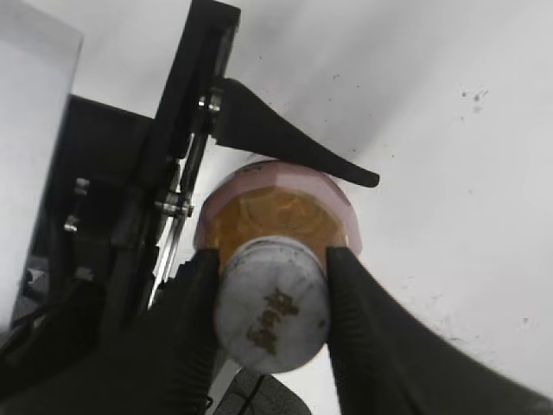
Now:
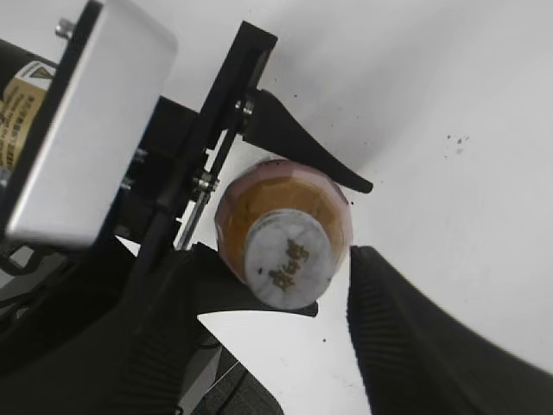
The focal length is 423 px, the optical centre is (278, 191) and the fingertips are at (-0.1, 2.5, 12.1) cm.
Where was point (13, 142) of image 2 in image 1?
out of view
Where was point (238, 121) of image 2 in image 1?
[205, 121]
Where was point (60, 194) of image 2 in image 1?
out of view
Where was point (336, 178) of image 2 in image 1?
[334, 173]
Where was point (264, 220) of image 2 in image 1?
[241, 256]
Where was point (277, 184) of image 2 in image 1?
[260, 197]
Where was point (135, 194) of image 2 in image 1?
[84, 235]
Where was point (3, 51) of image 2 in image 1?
out of view
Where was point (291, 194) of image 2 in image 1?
[277, 209]
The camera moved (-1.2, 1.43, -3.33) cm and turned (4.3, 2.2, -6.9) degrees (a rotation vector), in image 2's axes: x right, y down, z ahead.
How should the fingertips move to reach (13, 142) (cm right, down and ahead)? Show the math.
Match in image 1: out of view, so can't triangulate
Estimated depth ≈ 16.5 cm
Right of the camera = (x - centre x) × depth / focal length = (13 - 278) × 16.5 / 423 = -10.3 cm
Down from the camera = (y - centre y) × depth / focal length = (142 - 191) × 16.5 / 423 = -1.9 cm
From the fingertips = (right, down, depth) - fingertips = (-10.3, -1.9, 16.5) - (-0.1, 2.5, 12.1) = (-10.2, -4.4, 4.4) cm
Between the fingers? no
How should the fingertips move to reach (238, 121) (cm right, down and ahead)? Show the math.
Match in image 1: (205, 121)
Lens distortion: small
Corrected for the turn = (205, 121) rotated by (-4.3, -2.2, 6.9) degrees = (196, 144)
Parallax in x = 196 - 238 = -42 px
Pixels from centre = 196 - 278 = -82 px
Depth = (focal length × move right - pixels from centre × move ahead) / parallax = (423 × (-1.2) - (-82) × (-3.33)) / (-42) = (-507.6 - 273.06) / (-42) = -780.66 / (-42) = 18.6 cm
Right of the camera = (x - centre x) × depth / focal length = (238 - 278) × 18.6 / 423 = -1.8 cm
Down from the camera = (y - centre y) × depth / focal length = (121 - 191) × 18.6 / 423 = -3.1 cm
From the fingertips = (right, down, depth) - fingertips = (-1.8, -3.1, 18.6) - (-0.1, 2.5, 12.1) = (-1.7, -5.6, 6.5) cm
Between the fingers? no
